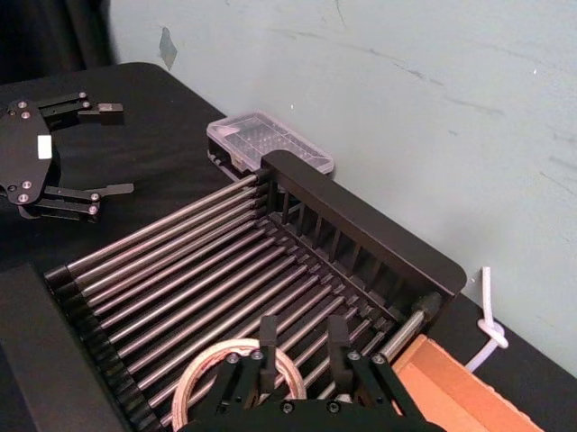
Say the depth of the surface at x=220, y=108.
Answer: roughly 57.7 centimetres
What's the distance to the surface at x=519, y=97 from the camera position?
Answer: roughly 25.4 centimetres
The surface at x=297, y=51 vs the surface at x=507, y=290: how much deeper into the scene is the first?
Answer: roughly 6.8 centimetres
